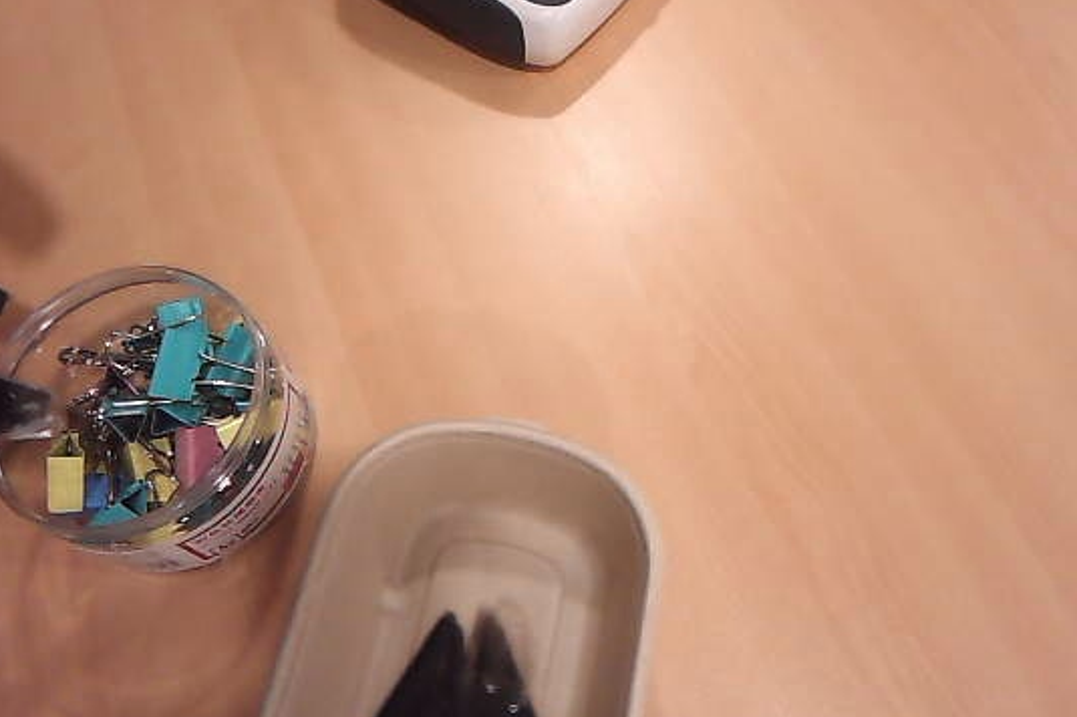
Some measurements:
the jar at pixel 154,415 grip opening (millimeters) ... 100
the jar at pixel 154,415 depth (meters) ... 0.340
